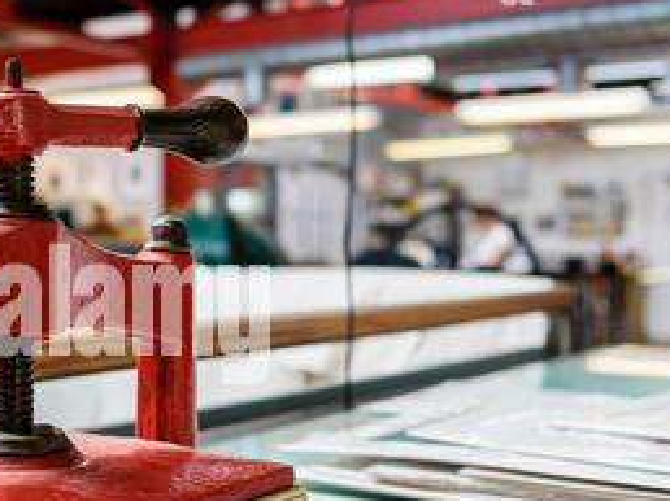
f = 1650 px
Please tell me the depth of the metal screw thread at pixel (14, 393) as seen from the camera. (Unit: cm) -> approximately 129.1 cm
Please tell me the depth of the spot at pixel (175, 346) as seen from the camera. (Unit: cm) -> approximately 142.0 cm
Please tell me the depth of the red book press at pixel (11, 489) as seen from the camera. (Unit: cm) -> approximately 122.6 cm
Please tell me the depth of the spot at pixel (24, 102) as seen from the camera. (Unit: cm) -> approximately 120.5 cm
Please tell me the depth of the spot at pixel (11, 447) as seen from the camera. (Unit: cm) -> approximately 128.4 cm
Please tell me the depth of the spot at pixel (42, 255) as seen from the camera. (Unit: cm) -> approximately 123.0 cm
